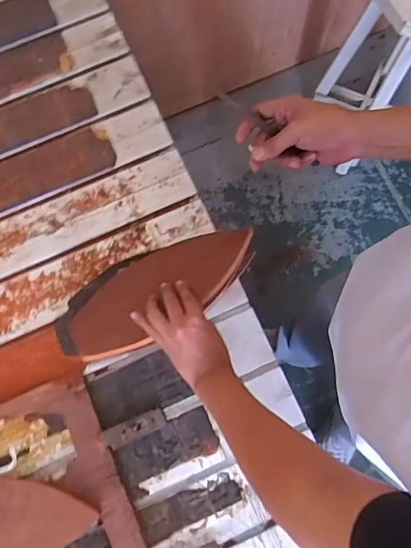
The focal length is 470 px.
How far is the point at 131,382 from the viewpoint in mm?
727

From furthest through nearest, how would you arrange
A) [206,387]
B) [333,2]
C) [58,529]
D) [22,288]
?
[333,2] → [22,288] → [58,529] → [206,387]

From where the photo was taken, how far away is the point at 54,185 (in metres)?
0.795

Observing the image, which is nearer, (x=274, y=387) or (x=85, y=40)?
(x=274, y=387)

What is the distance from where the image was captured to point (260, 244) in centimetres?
154.6

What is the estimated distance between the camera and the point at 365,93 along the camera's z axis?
1.571 metres

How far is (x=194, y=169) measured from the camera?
5.124ft

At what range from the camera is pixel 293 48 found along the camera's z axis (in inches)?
63.60

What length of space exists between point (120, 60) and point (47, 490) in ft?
2.357

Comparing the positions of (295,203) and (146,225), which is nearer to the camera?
(146,225)

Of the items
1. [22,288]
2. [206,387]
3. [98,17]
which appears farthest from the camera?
[98,17]

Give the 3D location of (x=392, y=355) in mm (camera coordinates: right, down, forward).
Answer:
(148, 65, 380)

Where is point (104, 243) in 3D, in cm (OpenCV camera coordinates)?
(-16.6, -5.0, 77.3)

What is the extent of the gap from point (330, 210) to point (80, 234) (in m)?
1.020

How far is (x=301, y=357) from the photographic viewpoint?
1290 millimetres

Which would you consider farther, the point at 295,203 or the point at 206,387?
the point at 295,203

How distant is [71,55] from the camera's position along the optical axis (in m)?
0.857

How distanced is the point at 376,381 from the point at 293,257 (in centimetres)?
115.9

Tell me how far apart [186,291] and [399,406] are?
350 millimetres

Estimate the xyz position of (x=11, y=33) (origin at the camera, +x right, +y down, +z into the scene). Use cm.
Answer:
(-35.2, -43.5, 85.0)

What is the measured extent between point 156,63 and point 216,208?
1.597 ft

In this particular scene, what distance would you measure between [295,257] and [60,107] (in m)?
0.922

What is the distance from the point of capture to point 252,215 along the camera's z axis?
158.2 cm
